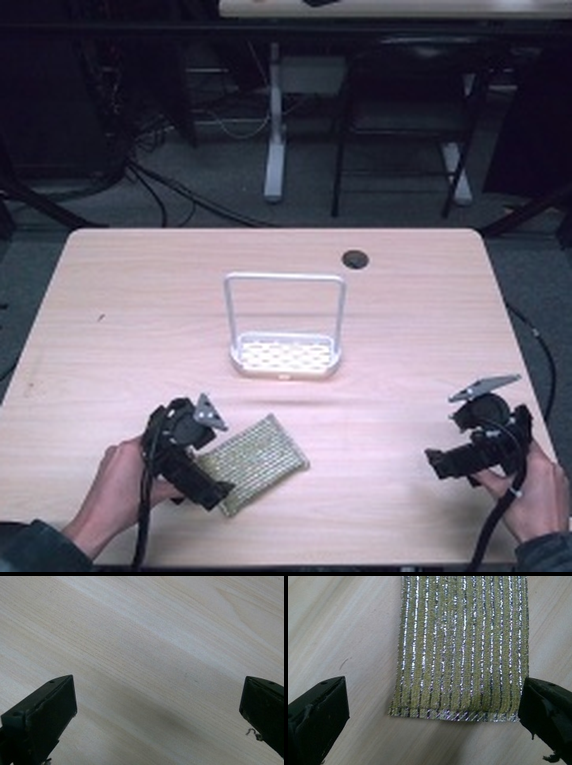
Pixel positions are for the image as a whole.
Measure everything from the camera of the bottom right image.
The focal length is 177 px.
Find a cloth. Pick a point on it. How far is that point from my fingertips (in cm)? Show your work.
Where the fingertips would meet: at (432, 685), depth ≈ 11.4 cm
Cloth: at (461, 649), depth ≈ 12.8 cm
Forward = object depth − fingertip depth = 12.8 − 11.4 = 1.4 cm
Right of the fingertips ≈ 2.3 cm
Down from the fingertips ≈ -2.5 cm
Total distance = √(forward² + right² + down²) = √(1.4² + 2.3² + (-2.5)²) = 3.7 cm
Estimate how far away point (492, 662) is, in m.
0.127
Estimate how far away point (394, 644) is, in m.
0.130
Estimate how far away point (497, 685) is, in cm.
12.4
